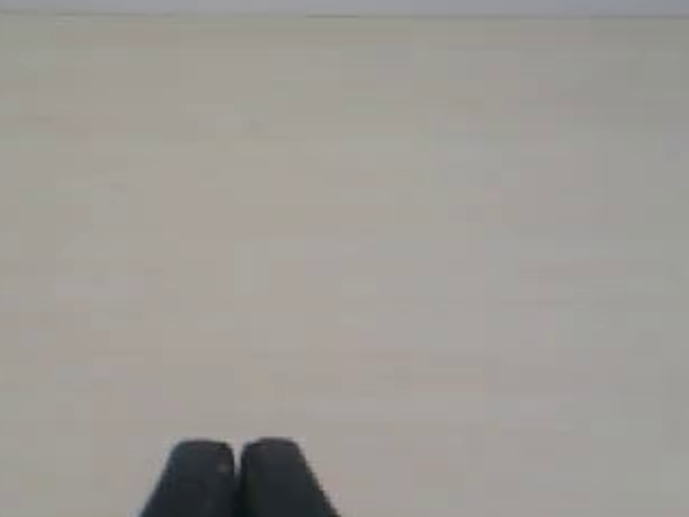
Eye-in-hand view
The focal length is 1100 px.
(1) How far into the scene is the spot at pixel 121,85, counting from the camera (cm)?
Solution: 57.5 centimetres
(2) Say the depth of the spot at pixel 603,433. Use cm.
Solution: 39.9 centimetres
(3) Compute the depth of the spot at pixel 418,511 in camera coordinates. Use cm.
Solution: 35.9 centimetres
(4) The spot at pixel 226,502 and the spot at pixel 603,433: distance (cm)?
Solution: 31.8 centimetres
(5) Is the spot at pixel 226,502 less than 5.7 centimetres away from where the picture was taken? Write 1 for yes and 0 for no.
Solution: 0
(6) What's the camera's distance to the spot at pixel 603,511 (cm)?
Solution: 36.9 centimetres
